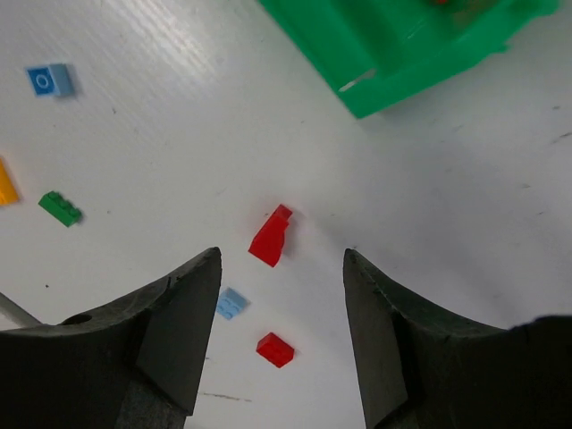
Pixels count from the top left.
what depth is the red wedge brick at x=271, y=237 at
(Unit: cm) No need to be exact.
21 centimeters
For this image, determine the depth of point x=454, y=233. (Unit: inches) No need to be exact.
8 inches
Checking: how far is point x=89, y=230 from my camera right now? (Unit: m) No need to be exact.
0.24 meters
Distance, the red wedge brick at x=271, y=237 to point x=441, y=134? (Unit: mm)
110 millimeters
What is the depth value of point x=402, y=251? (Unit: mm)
218 millimeters
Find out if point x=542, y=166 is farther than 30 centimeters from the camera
no
